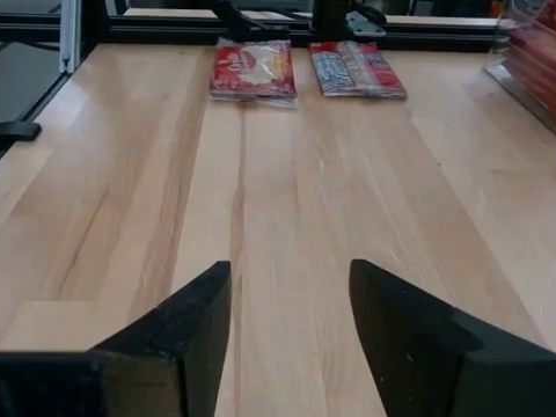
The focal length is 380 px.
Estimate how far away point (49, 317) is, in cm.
23.1
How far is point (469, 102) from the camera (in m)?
0.454
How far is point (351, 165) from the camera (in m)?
0.355
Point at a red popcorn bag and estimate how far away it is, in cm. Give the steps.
Position in the image: (253, 68)
Edge pixels: (214, 71), (293, 74)
Apparent size = sqrt((293 - 214)^2 + (74 - 71)^2) = 79 px
Physical size ≈ 9.8 cm
Distance = focal length * physical size / apparent size = 380 * 9.8 / 79 = 47.1 cm
